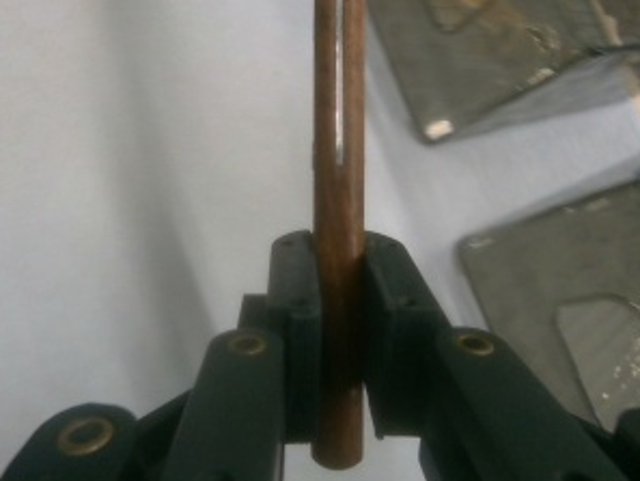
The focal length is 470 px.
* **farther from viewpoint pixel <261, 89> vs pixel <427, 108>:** Pixel <427, 108>
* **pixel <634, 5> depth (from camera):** 353 millimetres
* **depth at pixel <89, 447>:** 52 millimetres
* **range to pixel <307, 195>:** 173 millimetres
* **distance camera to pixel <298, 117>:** 181 millimetres
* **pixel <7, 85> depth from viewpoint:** 126 millimetres
